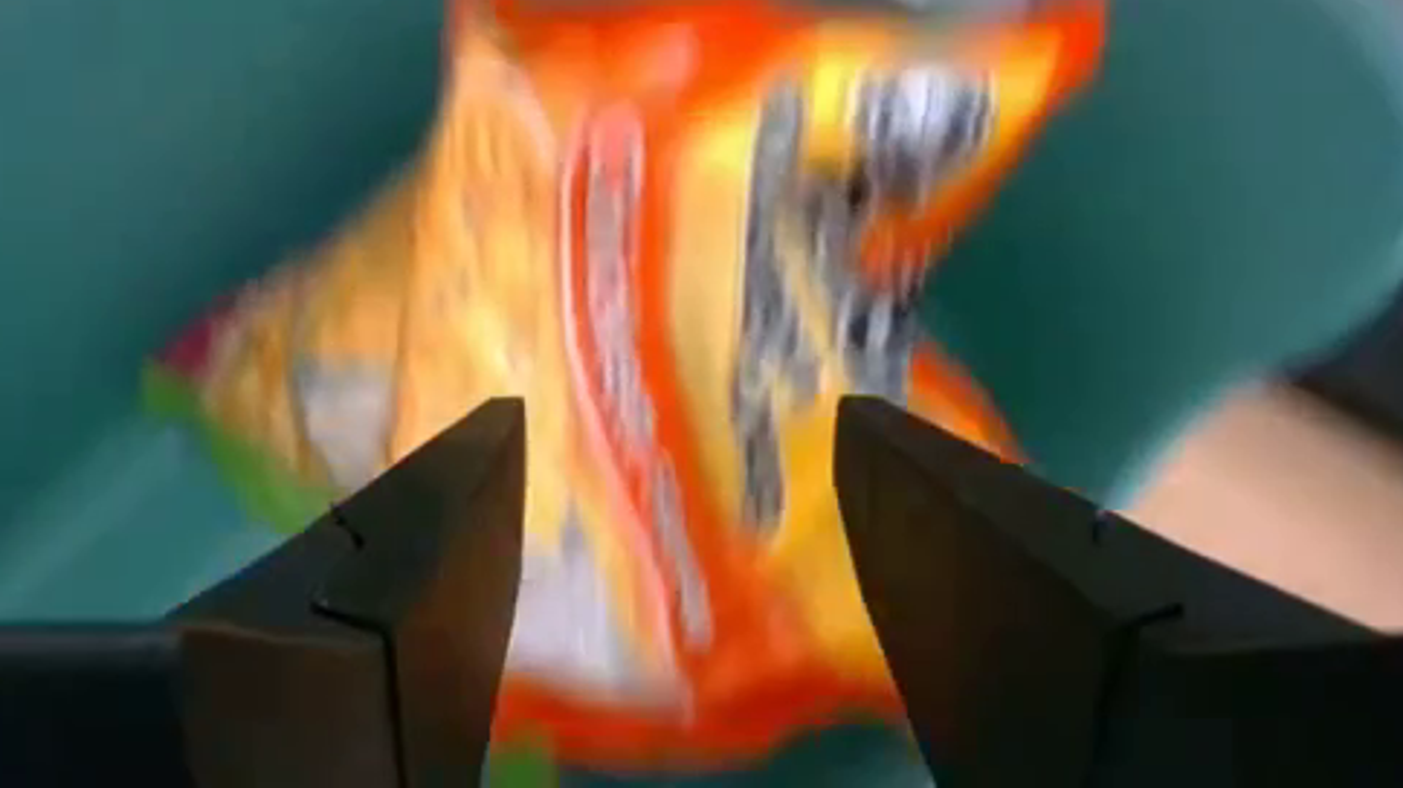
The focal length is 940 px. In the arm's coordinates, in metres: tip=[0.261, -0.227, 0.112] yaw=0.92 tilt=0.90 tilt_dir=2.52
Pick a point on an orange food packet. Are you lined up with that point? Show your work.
Orange food packet: at (702, 296)
Where the gripper would land, going straight down: (667, 514)
Gap right in the picture: about 0.005 m
Gap up in the picture: about 0.028 m
Picture right, in the arm's axes = (cos(yaw), sin(yaw)) = (cos(0.92), sin(0.92)) = (0.606, 0.796)
Picture up, in the arm's axes = (-sin(yaw), cos(yaw)) = (-0.796, 0.606)
Move = gap right * picture right + gap up * picture up = 0.005 * (0.606, 0.796) + 0.028 * (-0.796, 0.606) = (-0.019, 0.021) m
New position = tip + move = (0.261, -0.227) + (-0.019, 0.021) = (0.242, -0.206) m
Distance to move = sqrt((-0.019)^2 + 0.021^2) = 0.028 m
Lined up (within 0.02 m)? 0.028 >= 0.02, so no
